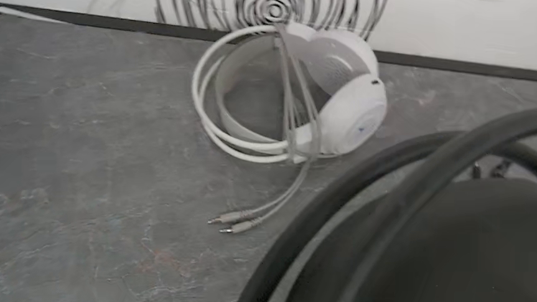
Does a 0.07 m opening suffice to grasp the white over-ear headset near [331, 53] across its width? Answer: no
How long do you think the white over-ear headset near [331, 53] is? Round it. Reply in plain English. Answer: It comes to about 0.24 m.
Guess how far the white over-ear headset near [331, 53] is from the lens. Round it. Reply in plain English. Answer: I'd say 0.49 m.
